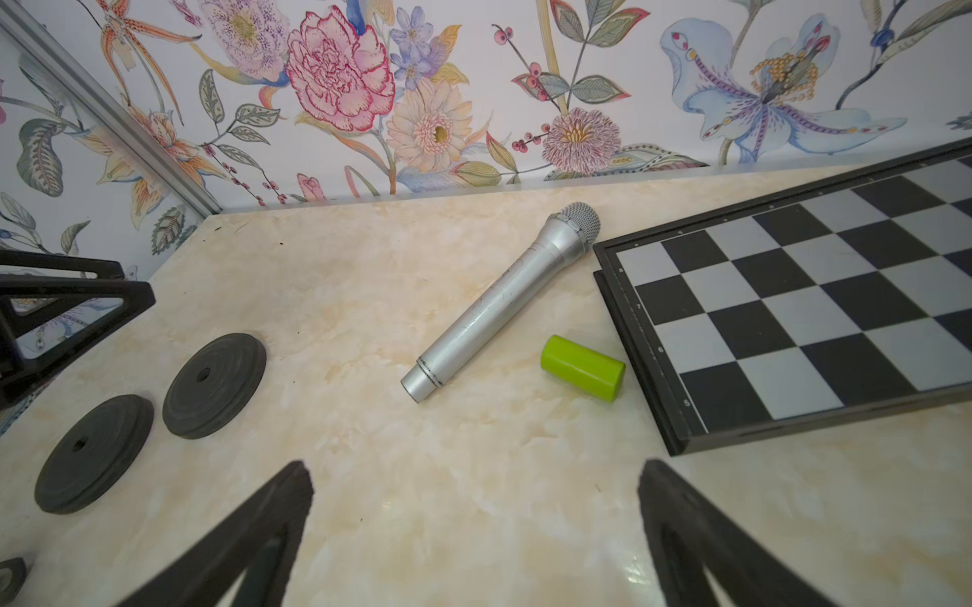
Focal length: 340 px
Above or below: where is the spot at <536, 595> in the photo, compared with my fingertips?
below
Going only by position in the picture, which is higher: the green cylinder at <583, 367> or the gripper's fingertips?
the green cylinder at <583, 367>
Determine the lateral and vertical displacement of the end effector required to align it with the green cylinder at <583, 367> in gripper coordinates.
3.1 inches right, 2.9 inches down
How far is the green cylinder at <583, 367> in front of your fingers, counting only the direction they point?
5.6 inches
